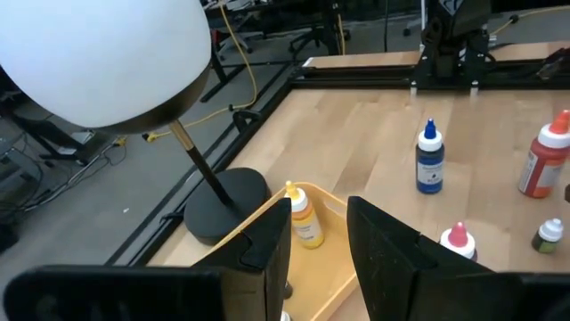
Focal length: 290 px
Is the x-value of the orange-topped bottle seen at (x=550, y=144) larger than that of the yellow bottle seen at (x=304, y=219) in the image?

yes

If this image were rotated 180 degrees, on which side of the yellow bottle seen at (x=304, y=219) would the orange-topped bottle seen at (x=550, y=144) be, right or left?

left

